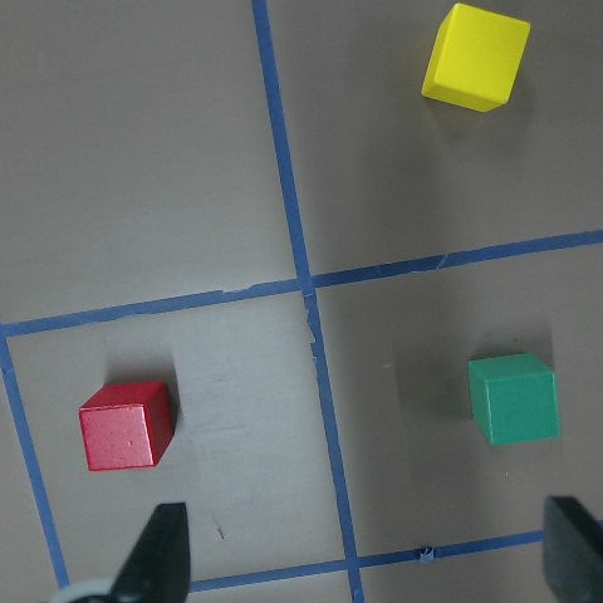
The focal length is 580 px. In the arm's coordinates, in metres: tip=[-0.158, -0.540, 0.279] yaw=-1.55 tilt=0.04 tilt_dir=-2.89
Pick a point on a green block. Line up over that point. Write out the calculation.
Green block: at (511, 388)
Going straight down, the gripper lands at: (332, 323)
Error right in the picture ~ 0.121 m
Error up in the picture ~ -0.040 m
Picture right, in the arm's axes = (cos(yaw), sin(yaw)) = (cos(-1.55), sin(-1.55)) = (0.021, -1.000)
Picture up, in the arm's axes = (-sin(yaw), cos(yaw)) = (1.000, 0.021)
Move = error right * picture right + error up * picture up = 0.121 * (0.021, -1.000) + (-0.040) * (1.000, 0.021) = (-0.037, -0.122) m
Target = tip + move = (-0.158, -0.540) + (-0.037, -0.122) = (-0.195, -0.662) m
Length of the move = sqrt((-0.037)**2 + (-0.122)**2) = 0.127 m
Lined up already (within 0.02 m)? 0.127 >= 0.02, so no
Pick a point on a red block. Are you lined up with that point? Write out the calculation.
Red block: at (127, 421)
Going straight down, the gripper lands at: (332, 323)
Error right in the picture ~ -0.145 m
Error up in the picture ~ -0.058 m
Picture right, in the arm's axes = (cos(yaw), sin(yaw)) = (cos(-1.55), sin(-1.55)) = (0.021, -1.000)
Picture up, in the arm's axes = (-sin(yaw), cos(yaw)) = (1.000, 0.021)
Move = error right * picture right + error up * picture up = -0.145 * (0.021, -1.000) + (-0.058) * (1.000, 0.021) = (-0.061, 0.144) m
Target = tip + move = (-0.158, -0.540) + (-0.061, 0.144) = (-0.219, -0.396) m
Length of the move = sqrt((-0.061)**2 + 0.144**2) = 0.156 m
Lined up (within 0.02 m)? 0.156 >= 0.02, so no
